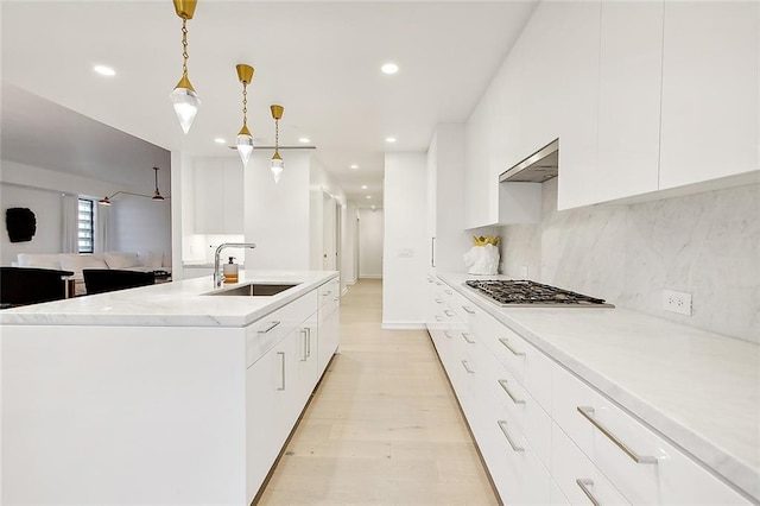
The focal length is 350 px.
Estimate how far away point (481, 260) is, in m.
3.305
